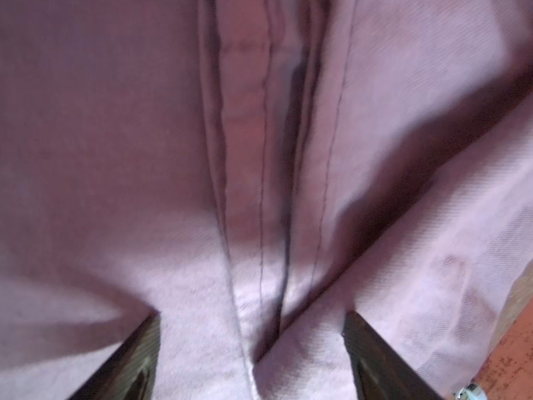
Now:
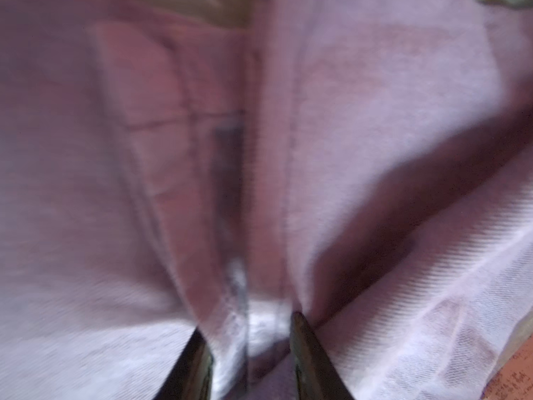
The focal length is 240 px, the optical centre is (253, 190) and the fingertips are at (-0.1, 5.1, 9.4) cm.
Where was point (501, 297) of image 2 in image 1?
[499, 258]
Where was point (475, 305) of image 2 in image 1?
[477, 267]
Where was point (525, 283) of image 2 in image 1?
[519, 244]
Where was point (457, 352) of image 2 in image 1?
[464, 312]
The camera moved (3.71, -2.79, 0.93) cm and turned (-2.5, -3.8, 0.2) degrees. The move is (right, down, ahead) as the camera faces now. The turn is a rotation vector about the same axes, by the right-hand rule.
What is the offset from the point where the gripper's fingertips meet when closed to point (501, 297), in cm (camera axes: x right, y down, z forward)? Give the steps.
Match in image 1: (499, 258)
Lens distortion: small
With the camera's turn undone = (499, 258) rotated by (2.5, 3.8, -0.2) degrees = (531, 251)
Shift in y = 251 − 297 = -46 px
Pixels from centre = 251 − 190 = 61 px
Depth = (focal length × move down − pixels from centre × move ahead) / shift = (240 × (-2.79) − 61 × 0.93) / (-46) = (-669.6 − 56.73) / (-46) = -726.33 / (-46) = 15.8 cm
Right of the camera ≈ 16.4 cm
Down from the camera ≈ 6.6 cm
From the fingertips = (right, down, depth) − fingertips = (16.4, 6.6, 15.8) − (-0.1, 5.1, 9.4) = (16.5, 1.5, 6.4) cm
Between the fingers? no
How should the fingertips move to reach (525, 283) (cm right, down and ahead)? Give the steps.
Match in image 1: (519, 244)
Lens distortion: small
With the camera's turn undone = (519, 244) rotated by (2.5, 3.8, -0.2) degrees = (555, 236)
Shift in y = 236 − 283 = -47 px
Pixels from centre = 236 − 190 = 46 px
Depth = (focal length × move down − pixels from centre × move ahead) / shift = (240 × (-2.79) − 46 × 0.93) / (-47) = (-669.6 − 42.78) / (-47) = -712.38 / (-47) = 15.2 cm
Right of the camera ≈ 17.3 cm
Down from the camera ≈ 5.5 cm
From the fingertips = (right, down, depth) − fingertips = (17.3, 5.5, 15.2) − (-0.1, 5.1, 9.4) = (17.4, 0.4, 5.8) cm
Between the fingers? no
